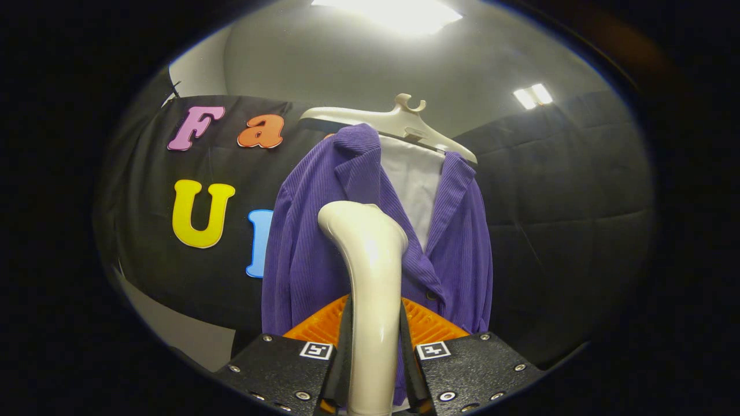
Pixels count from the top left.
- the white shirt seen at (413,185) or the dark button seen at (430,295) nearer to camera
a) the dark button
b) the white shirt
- a
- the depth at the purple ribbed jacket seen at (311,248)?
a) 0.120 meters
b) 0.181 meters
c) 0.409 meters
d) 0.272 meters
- b
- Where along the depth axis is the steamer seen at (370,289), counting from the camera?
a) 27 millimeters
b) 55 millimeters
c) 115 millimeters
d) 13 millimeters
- c
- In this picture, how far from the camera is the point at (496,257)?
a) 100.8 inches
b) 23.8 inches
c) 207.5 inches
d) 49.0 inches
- b
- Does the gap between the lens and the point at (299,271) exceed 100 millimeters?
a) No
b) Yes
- b
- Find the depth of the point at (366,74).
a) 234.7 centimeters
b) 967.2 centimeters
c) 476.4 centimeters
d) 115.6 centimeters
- d
